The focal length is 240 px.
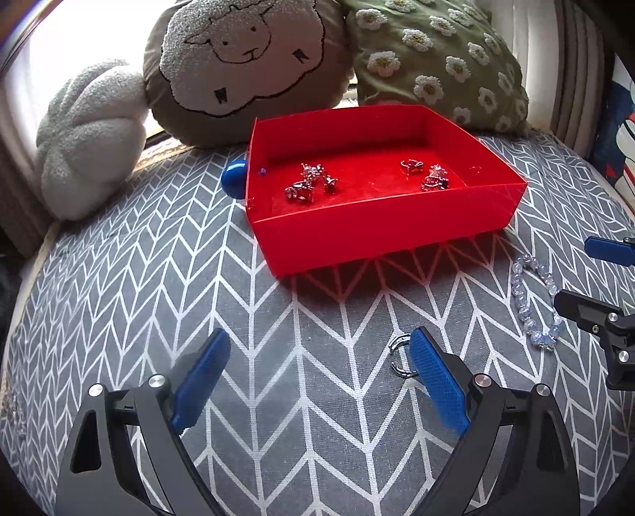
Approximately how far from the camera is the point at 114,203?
11.47 inches

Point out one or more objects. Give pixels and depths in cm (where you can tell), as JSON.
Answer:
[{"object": "grey chevron cushion", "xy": [159, 278], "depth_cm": 17.7}, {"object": "small silver ring", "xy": [400, 357]}, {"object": "clear bead bracelet", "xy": [534, 302]}, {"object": "red tray", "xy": [381, 226], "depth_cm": 13.9}, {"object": "blue ball", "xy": [234, 179], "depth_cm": 18.0}]

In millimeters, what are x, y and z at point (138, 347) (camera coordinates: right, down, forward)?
(-131, 62, 138)

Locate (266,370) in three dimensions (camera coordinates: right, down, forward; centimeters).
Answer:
(-2.8, 5.9, 12.5)

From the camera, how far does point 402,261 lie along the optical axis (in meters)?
0.161

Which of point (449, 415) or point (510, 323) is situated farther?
point (510, 323)

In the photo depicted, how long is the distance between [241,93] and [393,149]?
214mm

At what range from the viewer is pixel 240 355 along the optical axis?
0.434ft

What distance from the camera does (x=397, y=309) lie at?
0.457 ft

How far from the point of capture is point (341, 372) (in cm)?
12.0

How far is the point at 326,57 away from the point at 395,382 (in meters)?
0.391

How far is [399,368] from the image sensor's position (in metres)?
0.118

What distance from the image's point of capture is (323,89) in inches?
11.69

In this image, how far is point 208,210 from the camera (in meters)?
0.228

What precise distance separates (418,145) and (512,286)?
0.213 meters

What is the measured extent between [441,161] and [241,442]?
12.36 inches

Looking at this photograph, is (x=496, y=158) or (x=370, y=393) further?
(x=496, y=158)

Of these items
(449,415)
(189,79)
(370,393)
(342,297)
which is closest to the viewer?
(449,415)
